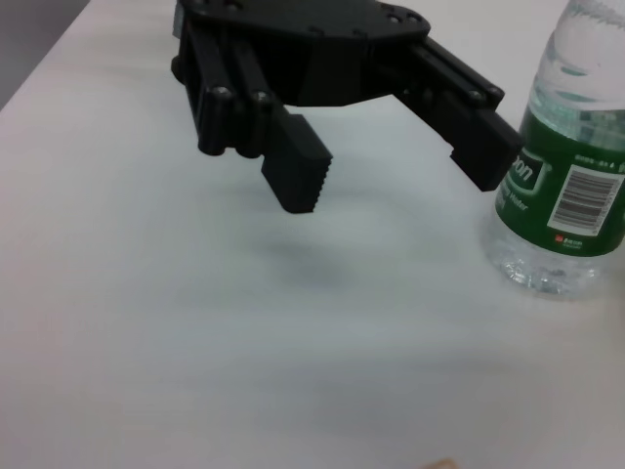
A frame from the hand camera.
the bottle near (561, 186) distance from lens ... 24.4 centimeters.
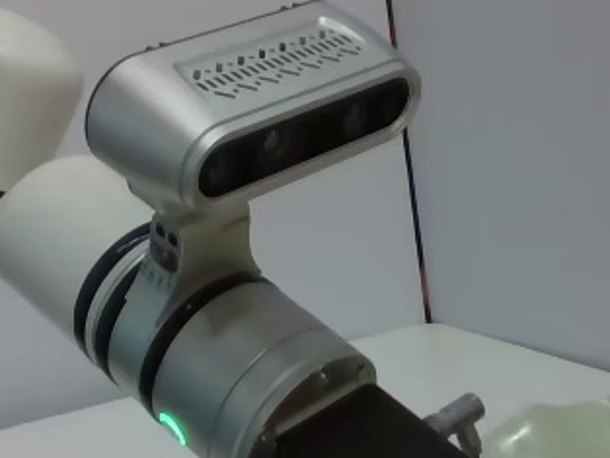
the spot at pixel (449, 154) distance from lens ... 92.5 centimeters.
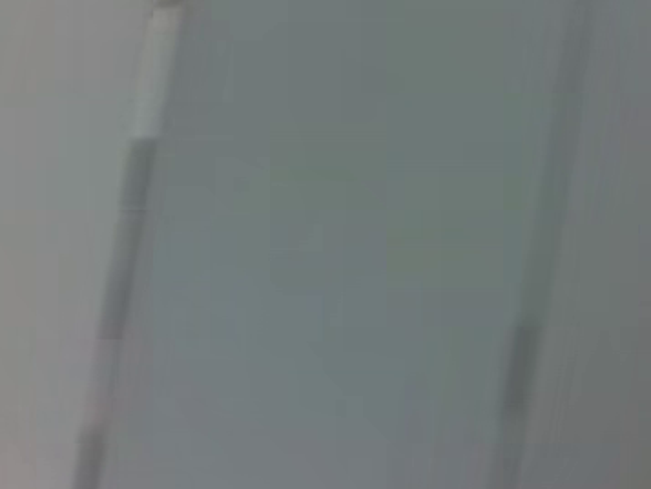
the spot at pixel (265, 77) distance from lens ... 74.0 centimeters.
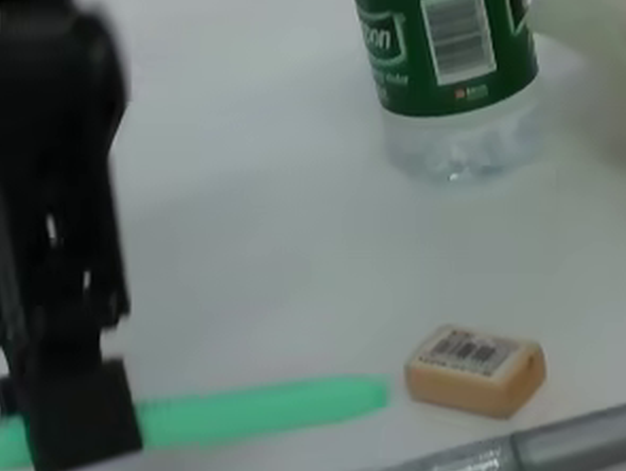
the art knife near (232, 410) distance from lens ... 26.2 centimeters.
